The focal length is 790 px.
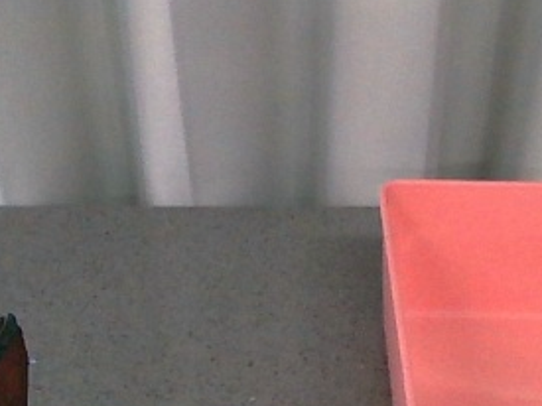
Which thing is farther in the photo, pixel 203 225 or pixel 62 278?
pixel 203 225

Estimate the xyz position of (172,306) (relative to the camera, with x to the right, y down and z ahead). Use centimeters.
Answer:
(-7.2, 7.5, 57.6)

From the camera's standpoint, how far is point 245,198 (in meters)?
0.706

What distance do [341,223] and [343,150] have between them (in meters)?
0.063

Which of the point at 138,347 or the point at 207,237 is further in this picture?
the point at 207,237

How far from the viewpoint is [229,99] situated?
643 mm

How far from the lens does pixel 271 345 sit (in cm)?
54.0

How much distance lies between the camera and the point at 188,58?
60.8 cm

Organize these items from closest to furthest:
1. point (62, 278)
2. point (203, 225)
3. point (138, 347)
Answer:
point (138, 347) → point (62, 278) → point (203, 225)

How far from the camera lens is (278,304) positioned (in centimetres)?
57.7

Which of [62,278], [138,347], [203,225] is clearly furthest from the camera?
[203,225]

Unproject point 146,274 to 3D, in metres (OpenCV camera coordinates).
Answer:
(-0.095, 0.055, 0.610)

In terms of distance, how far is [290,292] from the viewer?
0.588 meters

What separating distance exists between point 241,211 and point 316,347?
18.3 centimetres

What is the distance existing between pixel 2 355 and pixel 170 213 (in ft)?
1.953

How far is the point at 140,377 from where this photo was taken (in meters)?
0.517

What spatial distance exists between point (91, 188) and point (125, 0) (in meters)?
0.203

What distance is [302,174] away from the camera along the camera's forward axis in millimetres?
709

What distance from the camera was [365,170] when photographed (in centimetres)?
68.1

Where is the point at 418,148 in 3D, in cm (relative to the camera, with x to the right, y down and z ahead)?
(12.5, -4.6, 66.3)

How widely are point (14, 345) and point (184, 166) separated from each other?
0.574m

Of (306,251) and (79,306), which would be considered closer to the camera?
(79,306)

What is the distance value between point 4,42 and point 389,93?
0.310m
